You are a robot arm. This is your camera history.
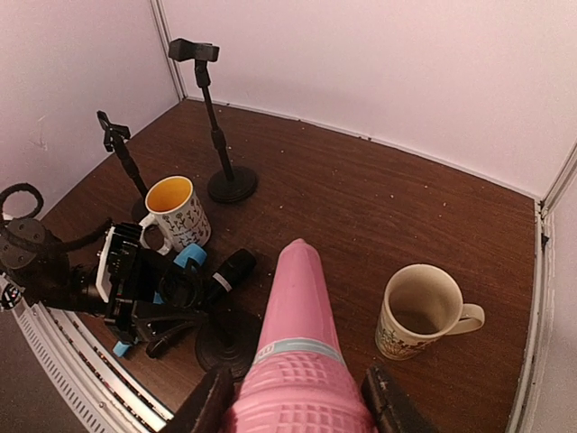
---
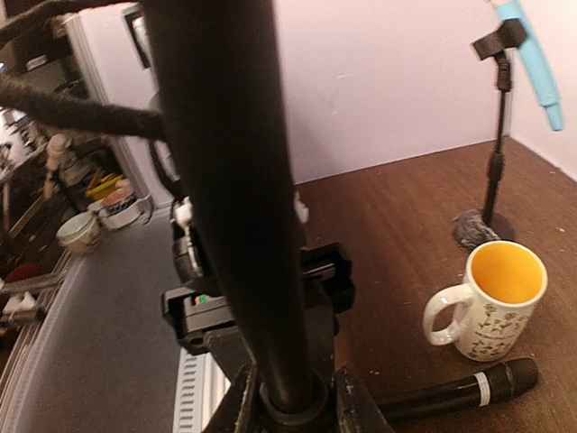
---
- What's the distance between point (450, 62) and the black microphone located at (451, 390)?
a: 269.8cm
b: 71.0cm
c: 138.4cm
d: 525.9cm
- b: 71.0cm
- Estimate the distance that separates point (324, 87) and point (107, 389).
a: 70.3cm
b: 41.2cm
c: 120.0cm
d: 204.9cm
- a: 70.3cm
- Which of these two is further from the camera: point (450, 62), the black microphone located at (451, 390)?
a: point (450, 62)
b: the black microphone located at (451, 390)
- a: point (450, 62)
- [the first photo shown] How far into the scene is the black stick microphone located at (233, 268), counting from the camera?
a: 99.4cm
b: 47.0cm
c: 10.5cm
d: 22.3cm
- b: 47.0cm
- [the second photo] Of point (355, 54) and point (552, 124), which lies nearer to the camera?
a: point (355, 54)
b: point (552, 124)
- b: point (552, 124)
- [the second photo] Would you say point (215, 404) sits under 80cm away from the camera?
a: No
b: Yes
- b: Yes
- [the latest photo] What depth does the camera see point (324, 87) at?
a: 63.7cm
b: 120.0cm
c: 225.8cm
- a: 63.7cm
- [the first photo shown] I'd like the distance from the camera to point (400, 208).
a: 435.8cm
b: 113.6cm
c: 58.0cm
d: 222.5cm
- c: 58.0cm
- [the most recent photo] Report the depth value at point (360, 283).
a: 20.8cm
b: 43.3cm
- b: 43.3cm
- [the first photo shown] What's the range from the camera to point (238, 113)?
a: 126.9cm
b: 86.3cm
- b: 86.3cm
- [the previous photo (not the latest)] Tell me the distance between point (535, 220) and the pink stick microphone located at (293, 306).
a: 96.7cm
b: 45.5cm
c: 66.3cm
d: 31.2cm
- c: 66.3cm
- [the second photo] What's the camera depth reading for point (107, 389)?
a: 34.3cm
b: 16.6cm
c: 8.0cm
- a: 34.3cm
